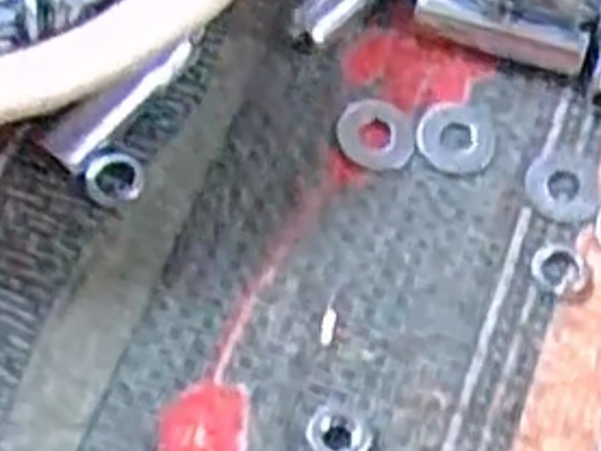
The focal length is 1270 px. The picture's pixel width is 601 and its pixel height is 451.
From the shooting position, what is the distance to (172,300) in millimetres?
280

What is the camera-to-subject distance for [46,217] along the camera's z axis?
0.937ft

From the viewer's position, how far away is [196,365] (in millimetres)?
275

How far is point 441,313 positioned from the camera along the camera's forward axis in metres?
0.282

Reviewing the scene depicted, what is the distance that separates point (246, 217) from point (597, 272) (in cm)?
8.1

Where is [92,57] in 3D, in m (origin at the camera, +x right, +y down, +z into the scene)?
(-0.041, -0.033, 0.255)

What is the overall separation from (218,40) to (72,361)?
0.085m

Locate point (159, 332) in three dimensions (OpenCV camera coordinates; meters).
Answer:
(-0.030, 0.023, 0.277)

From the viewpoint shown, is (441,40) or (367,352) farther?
(441,40)

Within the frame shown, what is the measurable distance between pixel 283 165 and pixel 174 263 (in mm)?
34

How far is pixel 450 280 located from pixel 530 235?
0.075 feet

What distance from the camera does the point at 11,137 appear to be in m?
0.293

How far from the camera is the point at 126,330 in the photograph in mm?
277

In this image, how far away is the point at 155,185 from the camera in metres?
0.292

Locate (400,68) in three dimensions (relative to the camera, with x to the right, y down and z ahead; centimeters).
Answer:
(2.4, -3.8, 30.9)

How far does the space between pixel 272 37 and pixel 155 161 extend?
0.042 m

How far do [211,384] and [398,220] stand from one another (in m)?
0.057

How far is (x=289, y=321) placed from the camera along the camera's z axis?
280 millimetres

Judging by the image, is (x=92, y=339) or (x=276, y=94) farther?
(x=276, y=94)

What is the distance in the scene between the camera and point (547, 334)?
28.1cm
